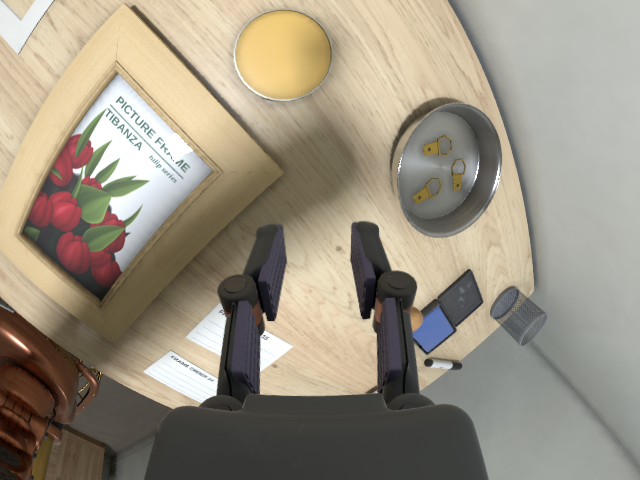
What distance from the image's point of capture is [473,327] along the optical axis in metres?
0.50

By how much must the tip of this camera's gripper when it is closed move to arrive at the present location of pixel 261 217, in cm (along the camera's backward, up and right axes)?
(-14.2, 3.2, -5.7)

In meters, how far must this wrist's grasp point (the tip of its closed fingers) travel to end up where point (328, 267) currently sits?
0.19

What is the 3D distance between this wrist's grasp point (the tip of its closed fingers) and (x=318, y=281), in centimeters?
20.2

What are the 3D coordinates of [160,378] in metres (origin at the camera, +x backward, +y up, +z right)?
(-0.342, -0.207, -0.238)

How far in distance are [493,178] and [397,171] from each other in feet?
0.48

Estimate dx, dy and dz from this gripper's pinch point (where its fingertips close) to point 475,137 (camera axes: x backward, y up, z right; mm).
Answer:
(-151, 131, 186)

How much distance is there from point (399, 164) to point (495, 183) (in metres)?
0.15

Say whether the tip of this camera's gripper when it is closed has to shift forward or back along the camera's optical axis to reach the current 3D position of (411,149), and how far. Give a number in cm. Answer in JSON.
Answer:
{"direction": "forward", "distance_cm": 13.8}

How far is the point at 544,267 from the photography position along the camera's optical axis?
44.7 cm

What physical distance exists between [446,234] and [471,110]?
0.14 metres

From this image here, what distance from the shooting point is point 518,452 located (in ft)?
1.84

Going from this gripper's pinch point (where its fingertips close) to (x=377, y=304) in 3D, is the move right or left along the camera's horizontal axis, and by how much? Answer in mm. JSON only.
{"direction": "right", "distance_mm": 23}

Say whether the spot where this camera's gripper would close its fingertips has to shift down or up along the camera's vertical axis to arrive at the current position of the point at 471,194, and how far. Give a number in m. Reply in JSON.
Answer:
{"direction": "up", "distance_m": 0.066}

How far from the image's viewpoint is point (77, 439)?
4.772ft

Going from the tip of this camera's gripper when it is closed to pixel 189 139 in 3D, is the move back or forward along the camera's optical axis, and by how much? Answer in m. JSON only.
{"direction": "forward", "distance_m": 0.073}

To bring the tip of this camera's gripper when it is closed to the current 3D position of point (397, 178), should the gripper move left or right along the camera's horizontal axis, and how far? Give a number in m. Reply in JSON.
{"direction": "right", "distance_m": 0.073}

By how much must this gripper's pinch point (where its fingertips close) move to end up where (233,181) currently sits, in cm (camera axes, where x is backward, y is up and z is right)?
(-10.1, 6.1, -7.5)

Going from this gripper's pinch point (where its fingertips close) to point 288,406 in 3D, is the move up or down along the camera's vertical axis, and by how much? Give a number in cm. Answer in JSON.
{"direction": "down", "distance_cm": 2.8}

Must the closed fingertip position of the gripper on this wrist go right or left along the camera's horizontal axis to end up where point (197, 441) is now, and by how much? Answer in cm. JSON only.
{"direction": "left", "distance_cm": 2.3}
